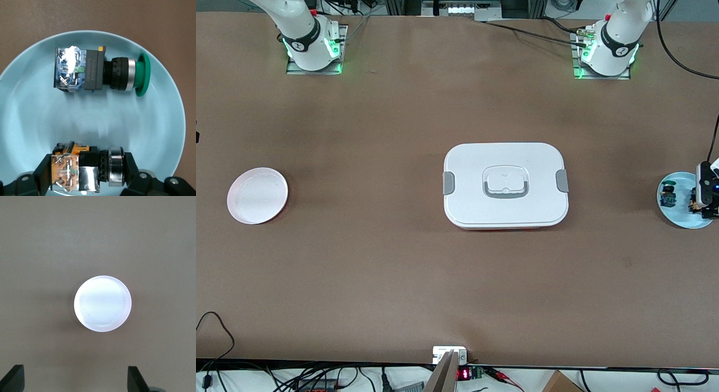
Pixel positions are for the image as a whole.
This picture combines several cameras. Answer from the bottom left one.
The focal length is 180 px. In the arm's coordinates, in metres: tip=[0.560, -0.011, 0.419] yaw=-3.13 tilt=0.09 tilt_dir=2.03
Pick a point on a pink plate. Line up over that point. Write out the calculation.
Pink plate: at (102, 304)
Where the gripper would land: (79, 299)
Offset right in the image ≈ 0.076 m
Offset up in the image ≈ -0.017 m
Image right, in the arm's axes = (cos(yaw), sin(yaw)) = (cos(-3.13), sin(-3.13)) = (-1.000, -0.012)
Image up, in the arm's axes = (-sin(yaw), cos(yaw)) = (0.012, -1.000)
Move = offset right × image right + offset up × image up = 0.076 × (-1.000, -0.012) + (-0.017) × (0.012, -1.000) = (-0.076, 0.016) m
Target = tip + move = (0.560, -0.011) + (-0.076, 0.016) = (0.484, 0.005) m
Distance to move = √((-0.076)² + 0.016²) = 0.078 m
Lined up already (within 0.02 m)? 0.078 ≥ 0.02, so no
